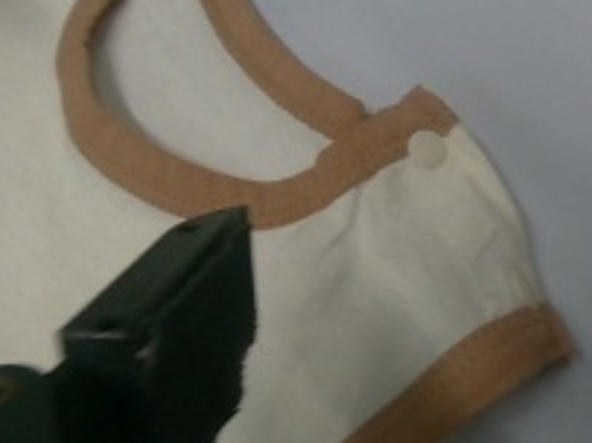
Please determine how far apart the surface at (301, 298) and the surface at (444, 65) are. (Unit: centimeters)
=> 6.9 cm
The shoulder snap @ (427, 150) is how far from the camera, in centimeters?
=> 14.1 cm
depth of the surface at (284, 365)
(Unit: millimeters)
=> 130 mm
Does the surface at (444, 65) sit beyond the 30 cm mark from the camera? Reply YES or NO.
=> NO
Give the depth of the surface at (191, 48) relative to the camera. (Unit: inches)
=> 6.9 in
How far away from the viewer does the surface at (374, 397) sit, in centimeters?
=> 12.2 cm
